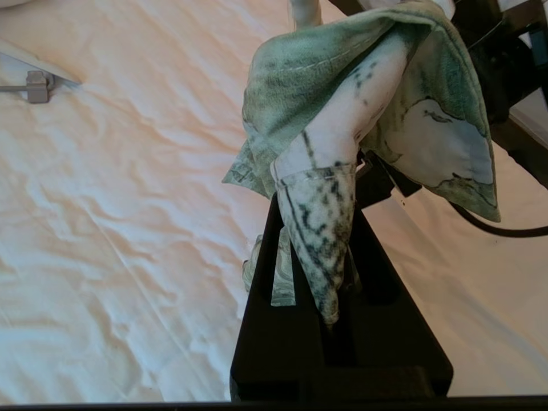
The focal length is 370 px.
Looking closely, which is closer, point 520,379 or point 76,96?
point 520,379

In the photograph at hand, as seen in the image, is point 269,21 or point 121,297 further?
point 269,21

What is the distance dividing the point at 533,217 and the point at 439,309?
0.189m

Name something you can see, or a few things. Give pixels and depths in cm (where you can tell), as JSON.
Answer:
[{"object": "clip bar", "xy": [35, 86], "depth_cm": 56.0}, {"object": "shirt", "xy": [369, 86]}]

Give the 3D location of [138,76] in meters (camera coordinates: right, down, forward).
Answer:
(-0.214, -0.205, 0.590)

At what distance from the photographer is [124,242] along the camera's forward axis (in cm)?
47.0

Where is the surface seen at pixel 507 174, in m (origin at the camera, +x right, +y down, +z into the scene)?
(0.331, -0.043, 0.514)

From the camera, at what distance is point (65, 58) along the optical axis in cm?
59.6

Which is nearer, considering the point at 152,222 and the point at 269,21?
the point at 152,222

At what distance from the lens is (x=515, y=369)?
0.435m

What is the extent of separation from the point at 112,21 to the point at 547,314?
791 mm

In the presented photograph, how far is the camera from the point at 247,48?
618mm

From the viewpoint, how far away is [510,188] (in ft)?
1.650

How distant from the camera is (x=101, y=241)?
468 mm

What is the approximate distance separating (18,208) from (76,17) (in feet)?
1.172

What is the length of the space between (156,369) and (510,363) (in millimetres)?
421

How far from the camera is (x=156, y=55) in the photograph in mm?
606

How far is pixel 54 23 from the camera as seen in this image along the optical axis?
0.624m
